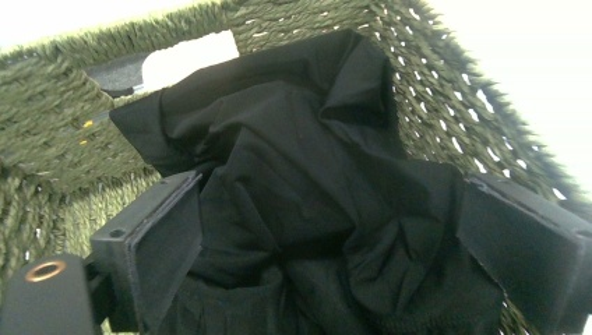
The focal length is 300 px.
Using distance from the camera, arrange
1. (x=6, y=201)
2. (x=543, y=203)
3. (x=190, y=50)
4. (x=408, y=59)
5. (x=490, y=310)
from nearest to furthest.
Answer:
1. (x=543, y=203)
2. (x=490, y=310)
3. (x=408, y=59)
4. (x=6, y=201)
5. (x=190, y=50)

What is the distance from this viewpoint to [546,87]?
0.246 m

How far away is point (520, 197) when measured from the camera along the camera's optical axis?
0.243ft

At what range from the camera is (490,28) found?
281 millimetres

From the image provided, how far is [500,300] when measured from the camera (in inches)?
5.30

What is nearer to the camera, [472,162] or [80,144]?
[472,162]

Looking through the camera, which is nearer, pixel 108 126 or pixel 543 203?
pixel 543 203

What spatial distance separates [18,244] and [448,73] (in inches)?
10.19

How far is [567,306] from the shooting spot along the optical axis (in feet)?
0.207

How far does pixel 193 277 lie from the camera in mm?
146

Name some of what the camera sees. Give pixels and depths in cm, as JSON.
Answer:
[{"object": "crumpled black cloth", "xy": [307, 189], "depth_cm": 14.6}]

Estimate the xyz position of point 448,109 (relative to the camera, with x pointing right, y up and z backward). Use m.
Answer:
(0.071, 0.027, -0.140)

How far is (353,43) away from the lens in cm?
17.7

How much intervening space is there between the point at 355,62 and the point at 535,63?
0.195m

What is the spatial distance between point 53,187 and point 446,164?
26.3cm

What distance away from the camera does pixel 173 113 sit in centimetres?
17.6

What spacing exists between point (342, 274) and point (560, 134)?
0.204 m

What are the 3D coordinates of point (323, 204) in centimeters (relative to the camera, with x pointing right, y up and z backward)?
(1.3, -1.8, -14.7)
